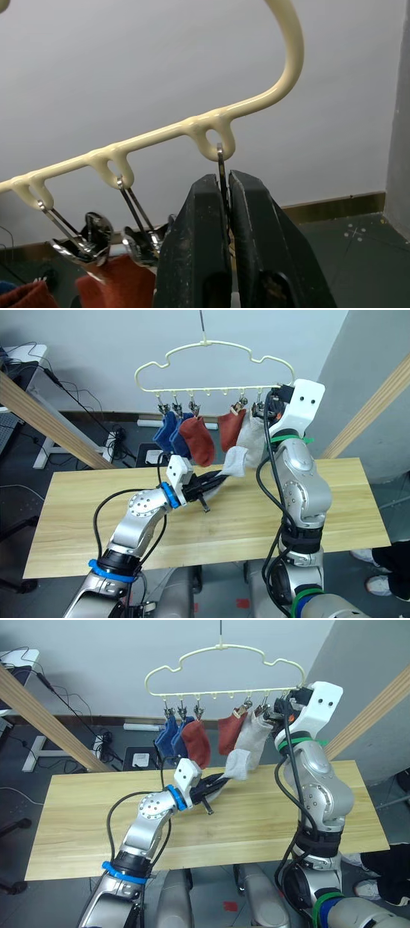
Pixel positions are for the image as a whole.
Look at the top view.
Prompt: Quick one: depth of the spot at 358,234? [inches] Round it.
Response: Its depth is about 39 inches.

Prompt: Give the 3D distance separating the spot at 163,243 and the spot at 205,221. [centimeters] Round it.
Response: roughly 1 centimeter

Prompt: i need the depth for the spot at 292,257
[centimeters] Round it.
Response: 6 centimeters from the camera.

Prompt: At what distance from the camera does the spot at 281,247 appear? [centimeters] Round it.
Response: It's about 7 centimeters away.

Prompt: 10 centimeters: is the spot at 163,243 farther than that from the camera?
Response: No

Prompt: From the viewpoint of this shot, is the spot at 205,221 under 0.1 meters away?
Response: Yes

